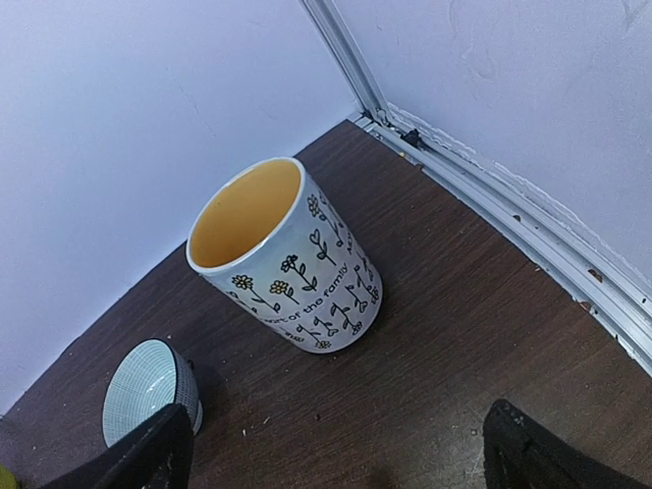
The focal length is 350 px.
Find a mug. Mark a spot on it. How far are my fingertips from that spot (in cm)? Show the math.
Where the fingertips would meet: pixel (336, 426), depth ≈ 9.2 cm
Mug: pixel (270, 241), depth ≈ 16.6 cm
Ahead = object depth - fingertip depth = 16.6 - 9.2 = 7.4 cm
Right of the fingertips ≈ -3.1 cm
Down from the fingertips ≈ -5.5 cm
Distance = √(ahead² + right² + down²) = √(7.4² + (-3.1)² + (-5.5)²) = 9.7 cm
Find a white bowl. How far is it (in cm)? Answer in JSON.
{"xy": [153, 377], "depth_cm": 27.9}
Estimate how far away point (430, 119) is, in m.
0.376
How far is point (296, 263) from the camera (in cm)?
17.9
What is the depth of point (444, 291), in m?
0.234
